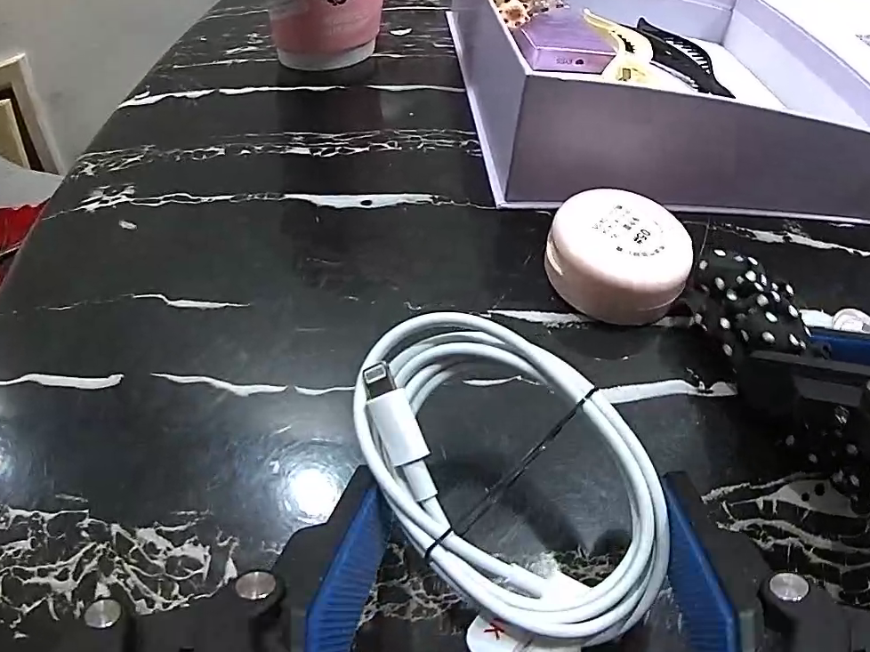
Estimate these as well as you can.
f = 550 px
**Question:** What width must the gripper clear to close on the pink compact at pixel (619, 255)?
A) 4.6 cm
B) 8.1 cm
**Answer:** A

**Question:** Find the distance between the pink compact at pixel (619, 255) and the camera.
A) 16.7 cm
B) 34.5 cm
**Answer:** A

